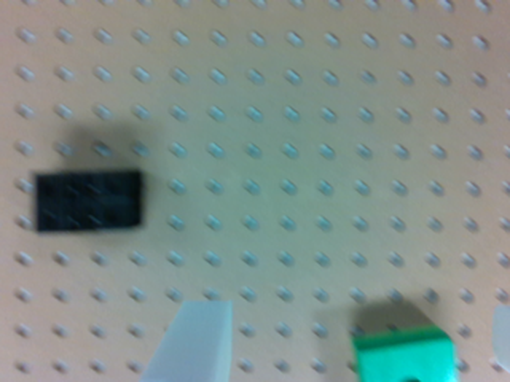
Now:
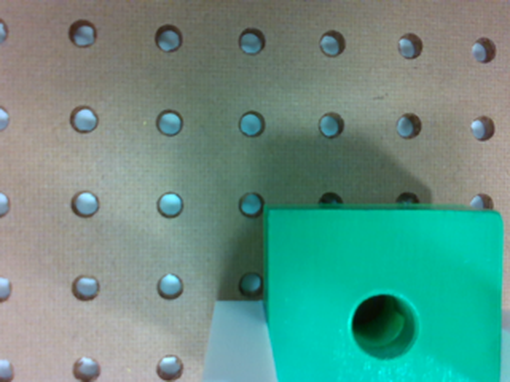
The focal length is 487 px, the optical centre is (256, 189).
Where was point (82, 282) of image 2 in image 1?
out of view
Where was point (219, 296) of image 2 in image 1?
out of view
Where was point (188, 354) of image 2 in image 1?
out of view
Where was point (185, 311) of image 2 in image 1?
out of view
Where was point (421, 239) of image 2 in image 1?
out of view
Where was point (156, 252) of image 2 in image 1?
out of view
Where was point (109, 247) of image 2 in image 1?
out of view
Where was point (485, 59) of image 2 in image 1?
out of view
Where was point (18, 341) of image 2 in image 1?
out of view
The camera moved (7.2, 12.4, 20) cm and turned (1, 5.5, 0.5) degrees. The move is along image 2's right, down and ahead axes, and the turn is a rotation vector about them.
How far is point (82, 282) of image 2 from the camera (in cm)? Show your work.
Match in image 1: out of view, so can't triangulate
Estimated depth ≈ 14.5 cm
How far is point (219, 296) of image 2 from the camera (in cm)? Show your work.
Match in image 1: out of view, so can't triangulate
Estimated depth ≈ 14.9 cm
